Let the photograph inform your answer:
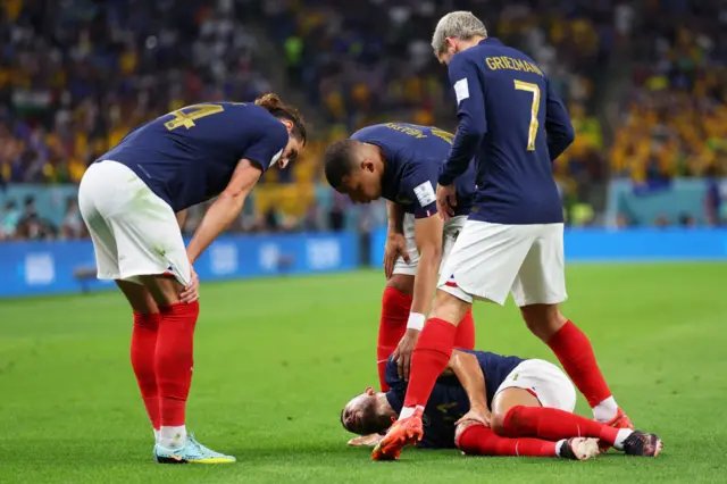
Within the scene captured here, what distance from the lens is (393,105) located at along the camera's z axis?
243 feet

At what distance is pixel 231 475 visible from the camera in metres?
11.1

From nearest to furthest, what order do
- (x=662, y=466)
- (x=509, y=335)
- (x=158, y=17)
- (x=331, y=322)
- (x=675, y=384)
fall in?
1. (x=662, y=466)
2. (x=675, y=384)
3. (x=509, y=335)
4. (x=331, y=322)
5. (x=158, y=17)

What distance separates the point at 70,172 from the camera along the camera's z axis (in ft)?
163

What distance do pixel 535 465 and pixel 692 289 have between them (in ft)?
96.6

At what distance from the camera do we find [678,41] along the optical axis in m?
79.4

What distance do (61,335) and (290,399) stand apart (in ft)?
36.6

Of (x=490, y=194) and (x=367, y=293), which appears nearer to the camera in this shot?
(x=490, y=194)

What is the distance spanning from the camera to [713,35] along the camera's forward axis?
79.6 m

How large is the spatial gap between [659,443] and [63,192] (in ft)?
113

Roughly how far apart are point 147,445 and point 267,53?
59210 millimetres

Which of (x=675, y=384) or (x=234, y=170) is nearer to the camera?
(x=234, y=170)

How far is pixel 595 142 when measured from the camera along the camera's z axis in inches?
2876

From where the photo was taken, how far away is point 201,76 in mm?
65750

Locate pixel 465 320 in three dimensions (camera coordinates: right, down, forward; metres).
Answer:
(0.63, 0.49, 14.88)

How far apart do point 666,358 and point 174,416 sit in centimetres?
1097

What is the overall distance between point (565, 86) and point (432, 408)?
63.6 meters

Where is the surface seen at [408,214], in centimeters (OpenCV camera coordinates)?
(28, -18, 1518)

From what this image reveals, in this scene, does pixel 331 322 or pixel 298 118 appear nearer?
pixel 298 118

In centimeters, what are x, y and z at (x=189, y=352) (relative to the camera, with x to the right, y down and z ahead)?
(-88, 56, 1205)

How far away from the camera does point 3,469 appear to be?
1164cm

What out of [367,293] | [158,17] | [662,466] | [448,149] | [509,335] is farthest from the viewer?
[158,17]

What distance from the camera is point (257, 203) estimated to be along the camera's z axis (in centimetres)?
5912
